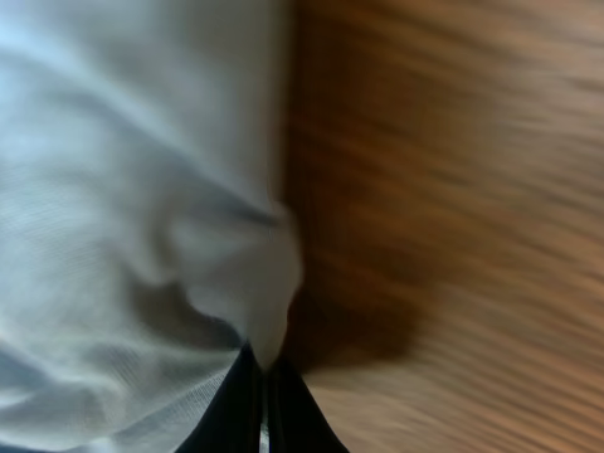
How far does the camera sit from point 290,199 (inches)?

3.4 inches

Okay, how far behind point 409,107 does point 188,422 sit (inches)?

1.5 inches

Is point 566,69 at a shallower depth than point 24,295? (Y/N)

Y

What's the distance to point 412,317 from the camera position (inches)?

3.5 inches

